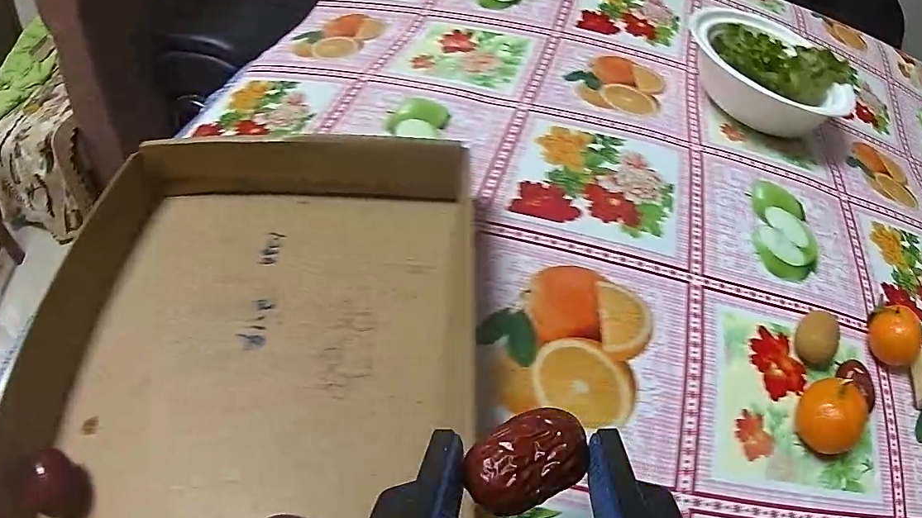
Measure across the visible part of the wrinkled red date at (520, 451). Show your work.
Physical span ≈ 2.2 cm
Endpoints: (504, 421), (548, 500)
Span in pixels = √((548 - 504)² + (500 - 421)²) = 90 px
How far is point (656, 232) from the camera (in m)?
0.279
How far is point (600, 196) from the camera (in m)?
0.291
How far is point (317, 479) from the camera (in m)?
0.175
